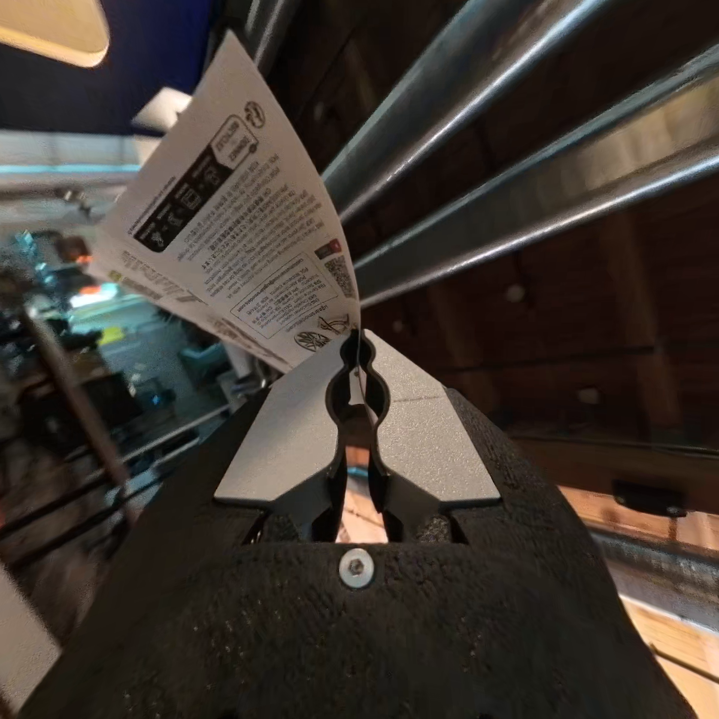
Comparing the spot at pixel [561, 25] and the white printed instruction sheet located at [241, 218], the more distant object is the spot at pixel [561, 25].
In this image, the depth of the spot at pixel [479, 473] is roughly 0.07 m.
The z-distance from the camera to the spot at pixel [42, 275] is 4.74 m.
The camera is separated from the spot at pixel [66, 16] by 0.35 m.
As far as I can tell, the spot at pixel [9, 164] is 3.47 m from the camera.
In camera coordinates, the spot at pixel [533, 364] has a depth of 2.51 m.
